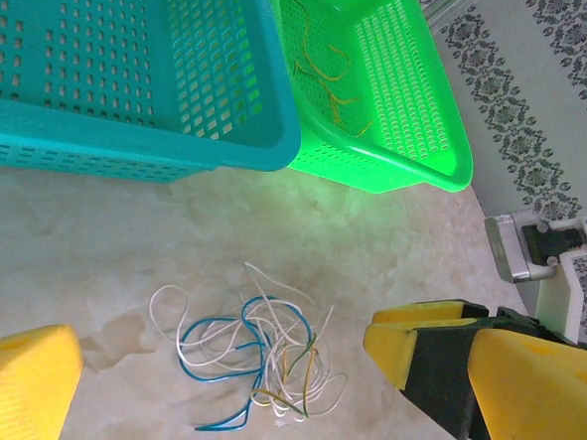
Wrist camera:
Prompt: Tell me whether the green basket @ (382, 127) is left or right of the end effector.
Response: My answer: right.

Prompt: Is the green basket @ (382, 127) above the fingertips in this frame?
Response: Yes.

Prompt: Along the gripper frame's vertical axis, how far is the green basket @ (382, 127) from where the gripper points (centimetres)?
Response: It's 5.6 centimetres down.

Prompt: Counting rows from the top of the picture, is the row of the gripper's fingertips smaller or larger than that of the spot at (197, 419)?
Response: The row number is smaller for the gripper's fingertips.

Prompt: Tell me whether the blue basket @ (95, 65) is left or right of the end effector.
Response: My answer: left.

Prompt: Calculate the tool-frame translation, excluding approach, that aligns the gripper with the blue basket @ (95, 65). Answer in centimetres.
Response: Move the gripper 13.3 centimetres left and 3.9 centimetres up.

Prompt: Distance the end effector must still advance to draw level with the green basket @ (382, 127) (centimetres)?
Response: 41.3 centimetres more.

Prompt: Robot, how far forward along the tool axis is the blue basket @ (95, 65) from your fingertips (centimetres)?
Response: The blue basket @ (95, 65): 23.4 centimetres.

